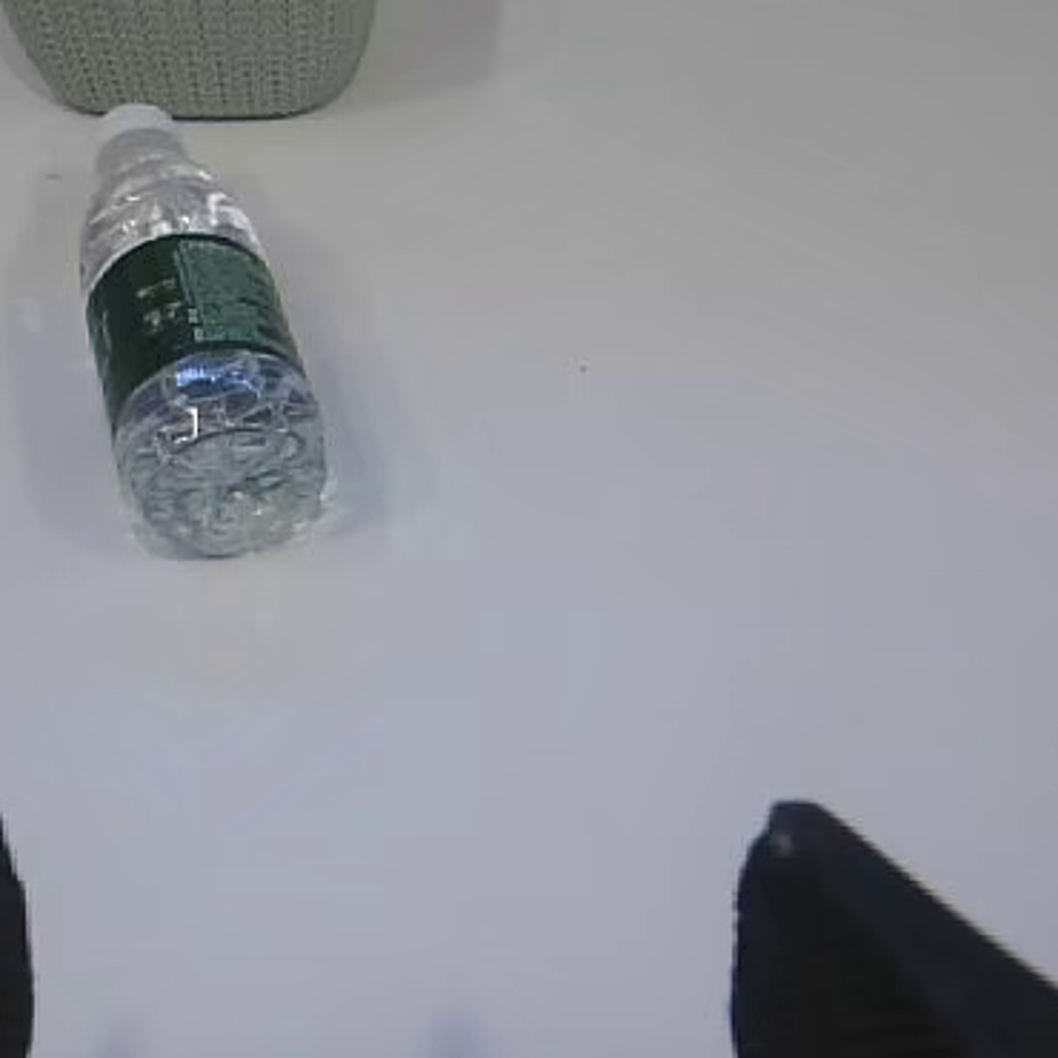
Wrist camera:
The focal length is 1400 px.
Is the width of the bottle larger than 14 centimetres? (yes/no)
No
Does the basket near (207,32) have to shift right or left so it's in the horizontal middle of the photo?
right
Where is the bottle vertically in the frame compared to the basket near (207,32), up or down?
down
